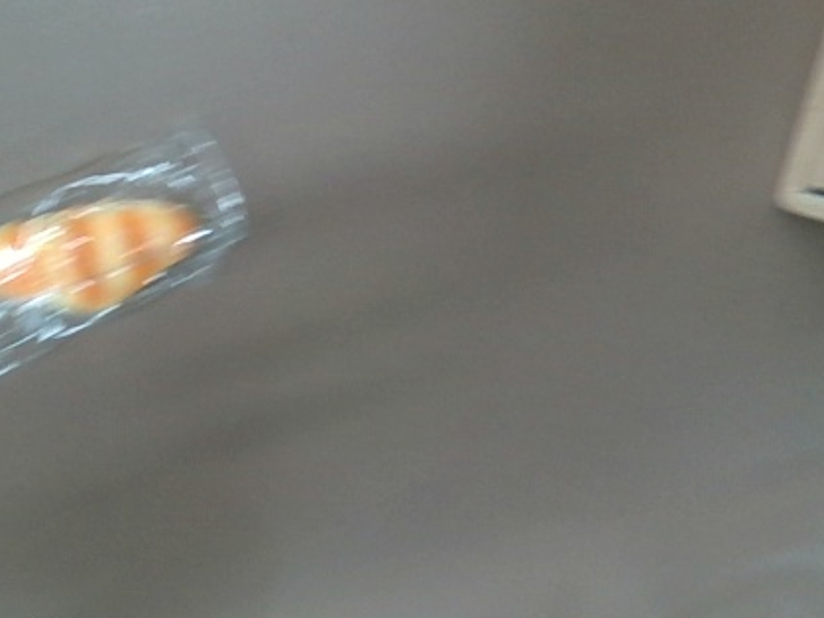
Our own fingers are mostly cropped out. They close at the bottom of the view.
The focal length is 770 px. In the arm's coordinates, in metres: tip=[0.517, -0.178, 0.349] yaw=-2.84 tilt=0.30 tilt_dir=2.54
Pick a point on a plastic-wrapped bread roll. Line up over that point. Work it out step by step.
Plastic-wrapped bread roll: at (69, 254)
Going straight down, the gripper lands at: (219, 225)
Gap right in the picture ~ -0.091 m
Gap up in the picture ~ -0.010 m
Picture right, in the arm's axes = (cos(yaw), sin(yaw)) = (cos(-2.84), sin(-2.84)) = (-0.955, -0.297)
Picture up, in the arm's axes = (-sin(yaw), cos(yaw)) = (0.297, -0.955)
Move = gap right * picture right + gap up * picture up = -0.091 * (-0.955, -0.297) + (-0.010) * (0.297, -0.955) = (0.084, 0.037) m
New position = tip + move = (0.517, -0.178) + (0.084, 0.037) = (0.601, -0.141) m
Distance to move = sqrt(0.084**2 + 0.037**2) = 0.092 m
Lined up to begin with (within 0.02 m)? 0.092 >= 0.02, so no
